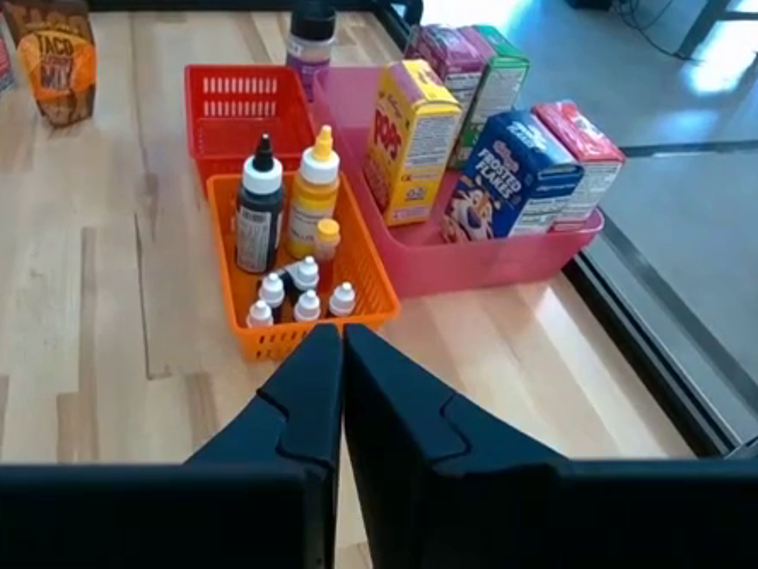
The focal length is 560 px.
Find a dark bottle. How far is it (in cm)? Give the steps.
Location: (258, 217)
Endpoints: (237, 200), (284, 206)
Size in the image = sqrt((284 - 237)^2 + (206 - 200)^2) = 47 px
Physical size ≈ 3.5 cm
Distance from the camera = focal length * physical size / size in the image = 560 * 3.5 / 47 = 41.7 cm
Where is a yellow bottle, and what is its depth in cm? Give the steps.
Location: (314, 190)
Endpoints: (292, 188), (336, 196)
Size in the image = sqrt((336 - 292)^2 + (196 - 188)^2) = 45 px
Physical size ≈ 3.3 cm
Distance from the camera = focal length * physical size / size in the image = 560 * 3.3 / 45 = 41.1 cm
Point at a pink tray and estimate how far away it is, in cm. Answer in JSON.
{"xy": [432, 267], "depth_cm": 42.2}
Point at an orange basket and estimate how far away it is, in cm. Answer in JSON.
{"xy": [265, 344], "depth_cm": 37.2}
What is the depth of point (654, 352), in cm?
42.3
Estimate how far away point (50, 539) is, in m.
0.034
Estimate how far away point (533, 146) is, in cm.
38.7
